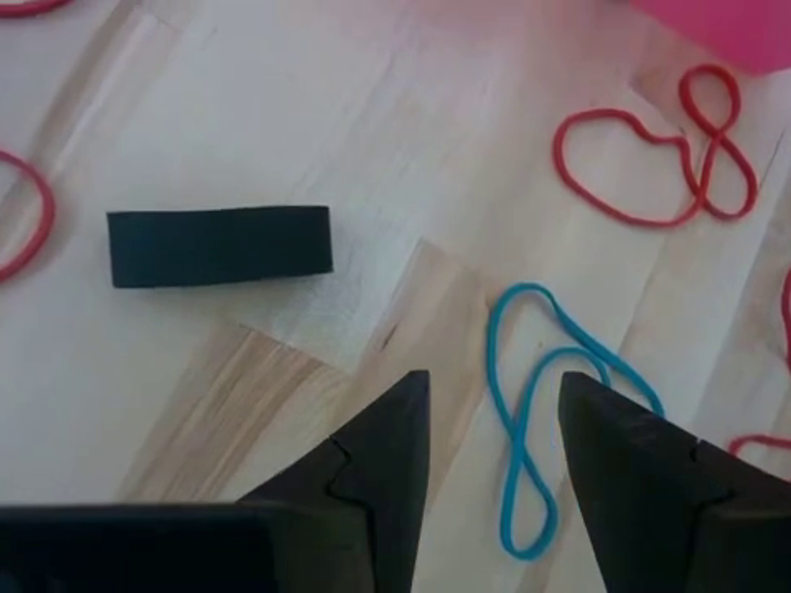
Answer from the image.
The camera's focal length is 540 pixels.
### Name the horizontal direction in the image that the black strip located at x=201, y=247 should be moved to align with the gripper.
right

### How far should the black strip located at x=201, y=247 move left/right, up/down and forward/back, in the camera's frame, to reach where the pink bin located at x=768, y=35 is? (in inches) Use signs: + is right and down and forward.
(7, -3, 2)

